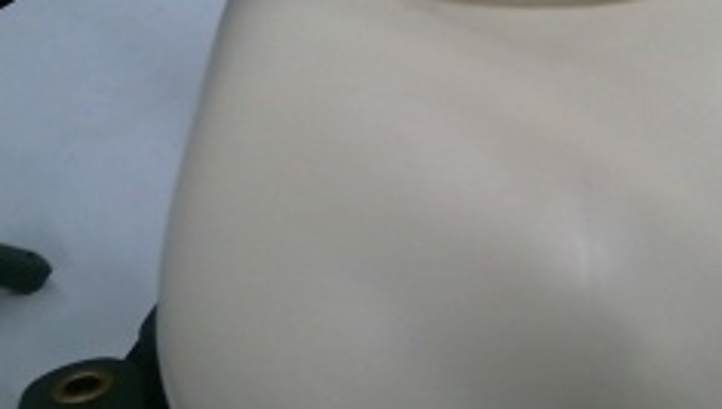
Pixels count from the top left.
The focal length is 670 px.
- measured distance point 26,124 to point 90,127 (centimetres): 4.0
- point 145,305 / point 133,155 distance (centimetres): 9.7
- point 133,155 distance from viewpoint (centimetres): 38.3
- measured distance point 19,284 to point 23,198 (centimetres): 6.5
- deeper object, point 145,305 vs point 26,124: point 26,124
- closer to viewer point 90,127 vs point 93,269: point 93,269
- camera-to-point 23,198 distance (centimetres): 37.4
